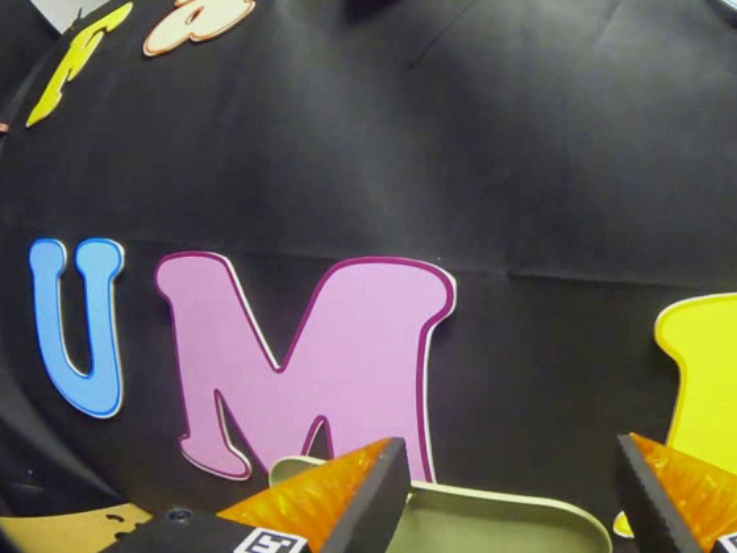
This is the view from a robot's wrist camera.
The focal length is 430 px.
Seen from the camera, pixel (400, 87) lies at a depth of 359 millimetres.
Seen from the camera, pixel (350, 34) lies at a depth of 393 millimetres.
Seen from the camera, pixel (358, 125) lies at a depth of 372 millimetres.
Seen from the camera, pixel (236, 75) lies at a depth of 450 millimetres.
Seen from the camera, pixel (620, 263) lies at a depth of 273 millimetres.
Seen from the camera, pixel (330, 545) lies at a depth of 83 millimetres.
